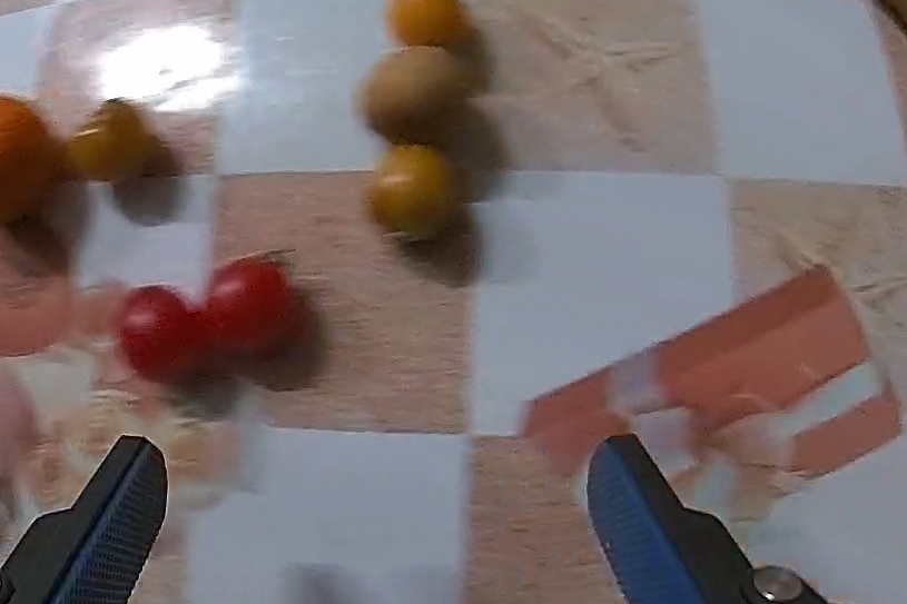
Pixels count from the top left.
Viewing this photo the right way up, on which side of the small smooth yellow tomato at (x=111, y=140) does the dull brown matte longan-like ball appear: left or right?
right
If someone meant to list the yellow-orange round fruit at (x=429, y=9) and the small smooth yellow tomato at (x=111, y=140) from left to right but mistakenly went right to left, which would they name first, the yellow-orange round fruit at (x=429, y=9) or the small smooth yellow tomato at (x=111, y=140)?
the yellow-orange round fruit
